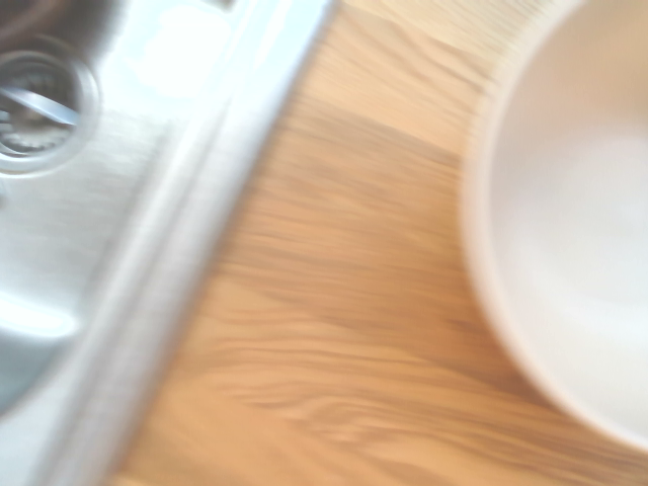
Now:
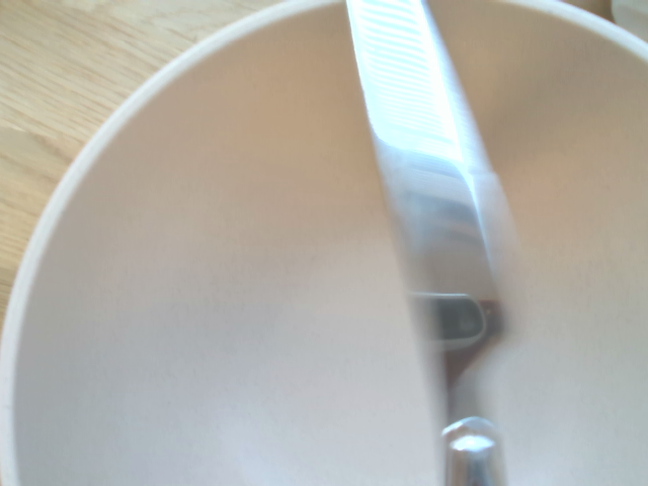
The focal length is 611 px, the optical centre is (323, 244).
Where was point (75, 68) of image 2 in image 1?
out of view
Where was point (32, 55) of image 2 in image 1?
out of view
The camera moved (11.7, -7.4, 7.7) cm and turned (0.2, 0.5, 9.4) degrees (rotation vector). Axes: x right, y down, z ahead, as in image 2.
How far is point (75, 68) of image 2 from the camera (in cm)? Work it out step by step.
Same point in image 1: out of view, so can't triangulate
Depth by eye ≈ 23.6 cm
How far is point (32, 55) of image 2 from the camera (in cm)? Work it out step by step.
Same point in image 1: out of view, so can't triangulate
Depth by eye ≈ 23.5 cm
